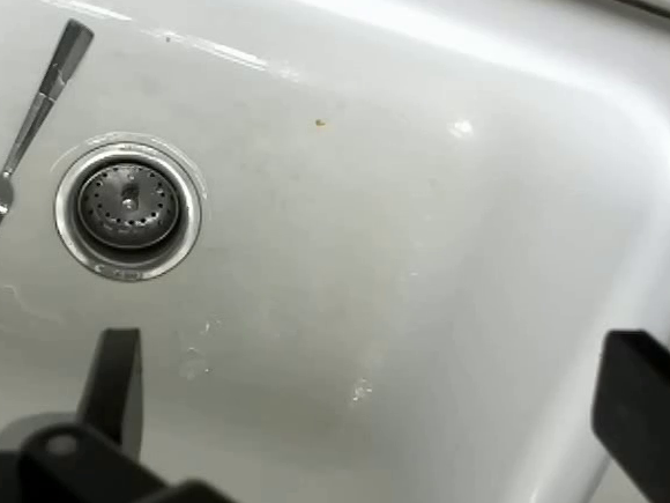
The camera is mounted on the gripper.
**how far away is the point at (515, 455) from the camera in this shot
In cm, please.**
Approximately 56.4 cm.

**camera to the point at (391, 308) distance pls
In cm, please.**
Somewhere near 65.1 cm.

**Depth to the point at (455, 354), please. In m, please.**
That's 0.619 m.

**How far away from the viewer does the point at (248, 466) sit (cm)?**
Looks like 66.9 cm.

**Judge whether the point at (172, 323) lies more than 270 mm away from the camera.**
Yes.

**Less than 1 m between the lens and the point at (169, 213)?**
Yes.

